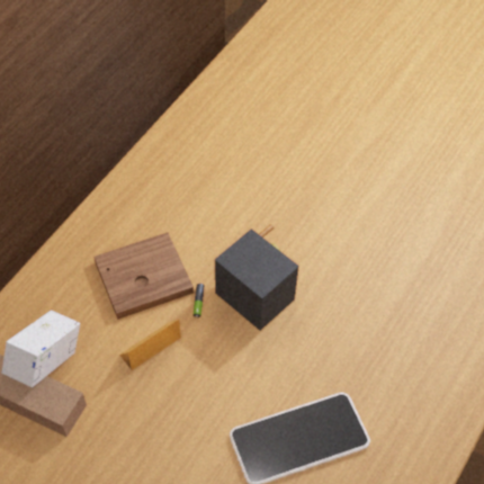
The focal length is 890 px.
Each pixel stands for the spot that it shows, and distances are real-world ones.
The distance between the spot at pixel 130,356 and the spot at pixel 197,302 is 117 mm.
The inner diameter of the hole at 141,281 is 18 mm.
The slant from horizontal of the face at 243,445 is 0 degrees.
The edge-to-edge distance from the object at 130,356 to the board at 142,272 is 27 mm.
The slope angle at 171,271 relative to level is 0 degrees.
